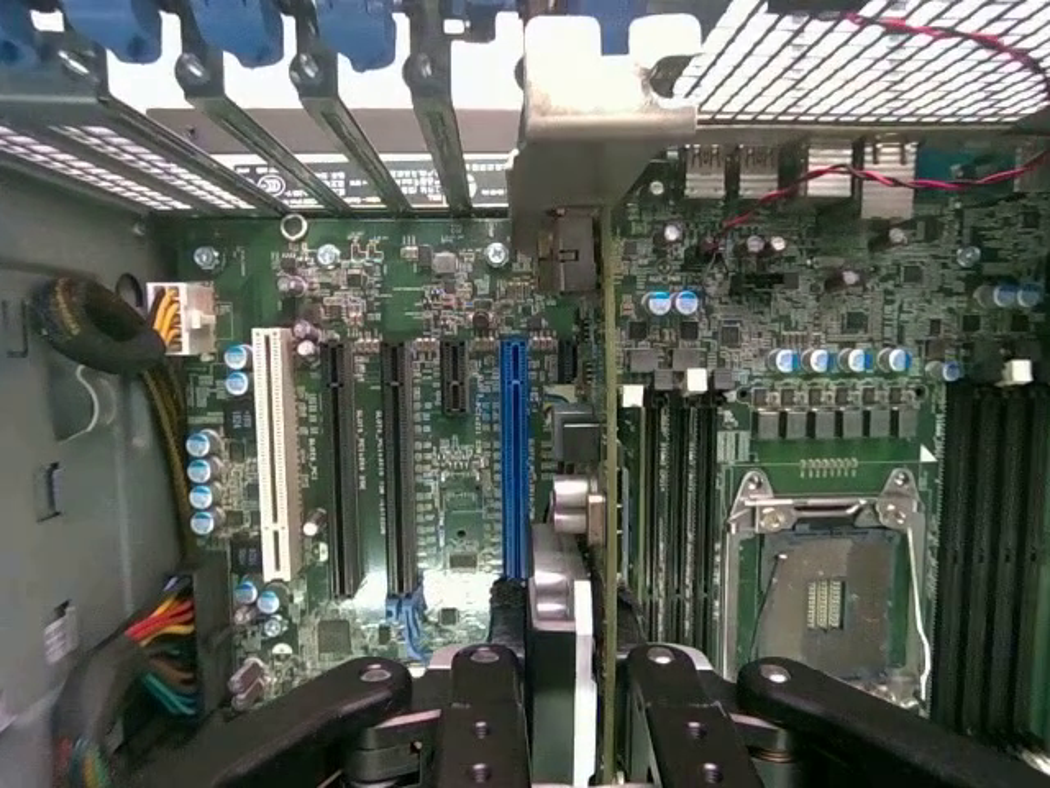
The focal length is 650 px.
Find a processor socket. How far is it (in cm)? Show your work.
Location: (830, 591)
Opposite edges: (723, 577), (925, 574)
Size in the image = sqrt((925 - 723)**2 + (577 - 574)**2) = 202 px
Actual size ~ 7.8 cm
Depth = focal length * actual size / size in the image = 650 * 7.8 / 202 = 25.1 cm
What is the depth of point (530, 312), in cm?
22.8
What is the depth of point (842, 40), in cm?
13.5
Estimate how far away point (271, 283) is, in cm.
22.3
